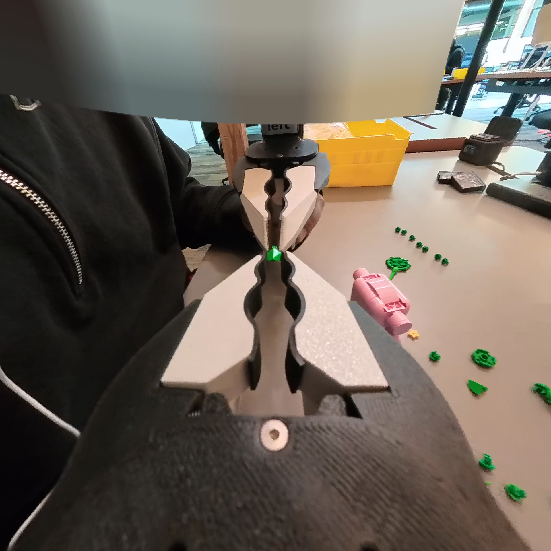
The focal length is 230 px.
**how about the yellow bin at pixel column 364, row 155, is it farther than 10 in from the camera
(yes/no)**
Yes

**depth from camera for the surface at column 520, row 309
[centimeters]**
23.7 cm

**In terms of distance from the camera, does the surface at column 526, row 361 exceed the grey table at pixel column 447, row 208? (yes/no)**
No

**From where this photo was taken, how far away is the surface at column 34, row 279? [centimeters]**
14.1 cm

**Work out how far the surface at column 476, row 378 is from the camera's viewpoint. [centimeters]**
19.0 cm

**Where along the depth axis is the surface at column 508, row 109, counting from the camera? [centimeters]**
229.3 cm

